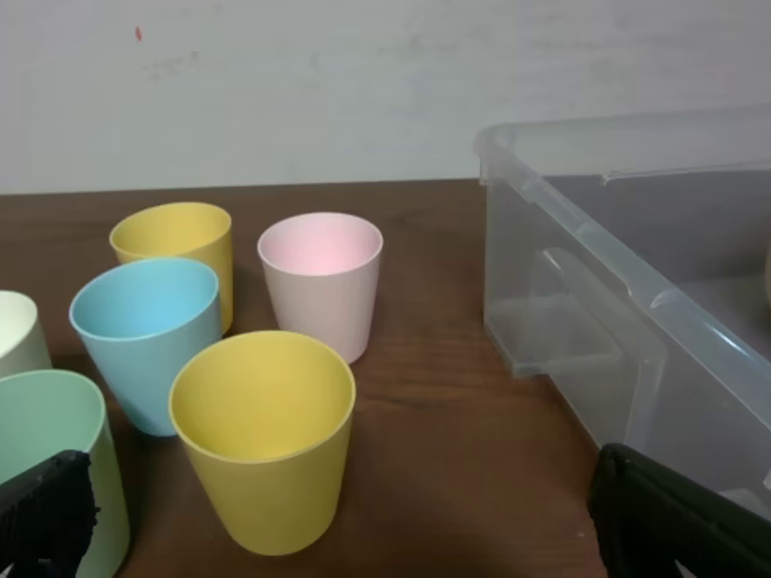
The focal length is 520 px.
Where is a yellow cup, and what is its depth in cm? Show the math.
Pixel: (265, 387)
Opposite edges: (231, 337), (327, 528)
Apparent span = √((327 - 231)² + (528 - 337)²) = 214 px
Actual span ≈ 9.8 cm
Distance = focal length × actual span / apparent span = 520 × 9.8 / 214 = 23.8 cm
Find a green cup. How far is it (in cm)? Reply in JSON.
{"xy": [32, 416], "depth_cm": 23.3}
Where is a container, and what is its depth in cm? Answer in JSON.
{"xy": [636, 199], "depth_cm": 35.2}
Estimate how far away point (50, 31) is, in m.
0.50
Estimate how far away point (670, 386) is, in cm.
19.4
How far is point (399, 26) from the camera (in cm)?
50.1
